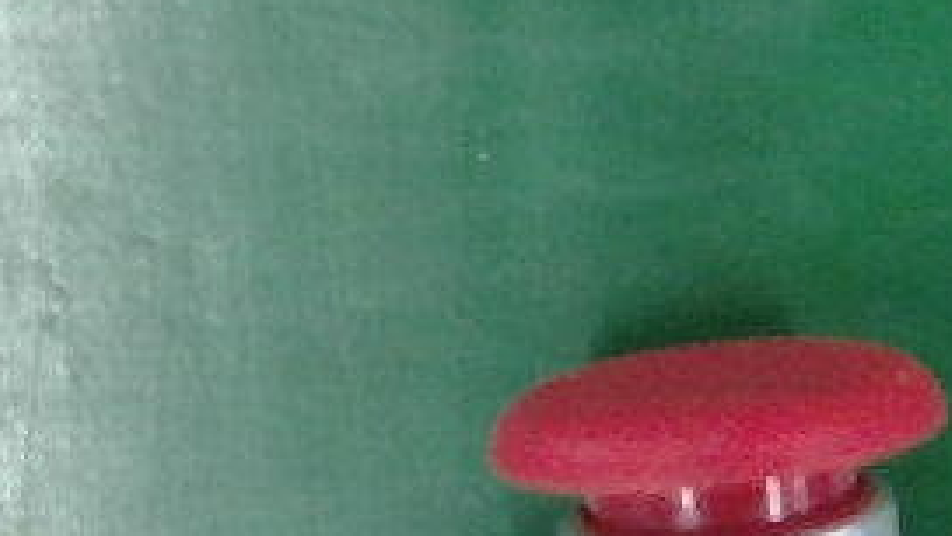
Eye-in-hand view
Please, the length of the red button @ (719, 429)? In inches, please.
1.6 inches
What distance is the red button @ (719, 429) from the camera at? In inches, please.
5.5 inches
